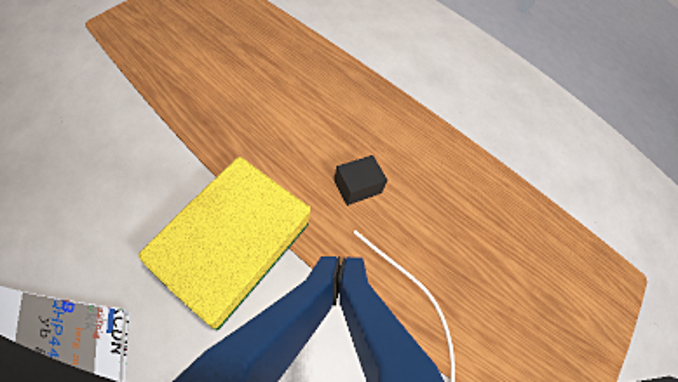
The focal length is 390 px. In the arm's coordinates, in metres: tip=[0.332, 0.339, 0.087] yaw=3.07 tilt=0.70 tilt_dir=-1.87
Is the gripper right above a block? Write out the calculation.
Block: pixel (359, 180)
Going straight down, the gripper lands at: (314, 331)
Error right in the image ≈ 0.025 m
Error up in the image ≈ 0.114 m
Image right, in the arm's axes = (cos(yaw), sin(yaw)) = (cos(3.07), sin(3.07)) = (-0.997, 0.072)
Image up, in the arm's axes = (-sin(yaw), cos(yaw)) = (-0.072, -0.997)
Move = error right * image right + error up * image up = 0.025 * (-0.997, 0.072) + 0.114 * (-0.072, -0.997) = (-0.033, -0.112) m
New position = tip + move = (0.332, 0.339) + (-0.033, -0.112) = (0.299, 0.227) m
Distance to move = sqrt((-0.033)^2 + (-0.112)^2) = 0.117 m
Lined up (within 0.02 m)? 0.117 >= 0.02, so no
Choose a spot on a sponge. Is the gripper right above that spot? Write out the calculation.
Sponge: pixel (225, 241)
Going straight down, the gripper lands at: (314, 331)
Error right in the image ≈ -0.066 m
Error up in the image ≈ 0.048 m
Image right, in the arm's axes = (cos(yaw), sin(yaw)) = (cos(3.07), sin(3.07)) = (-0.997, 0.072)
Image up, in the arm's axes = (-sin(yaw), cos(yaw)) = (-0.072, -0.997)
Move = error right * image right + error up * image up = -0.066 * (-0.997, 0.072) + 0.048 * (-0.072, -0.997) = (0.062, -0.053) m
New position = tip + move = (0.332, 0.339) + (0.062, -0.053) = (0.394, 0.286) m
Distance to move = sqrt(0.062^2 + (-0.053)^2) = 0.082 m
Lined up (within 0.02 m)? 0.082 >= 0.02, so no
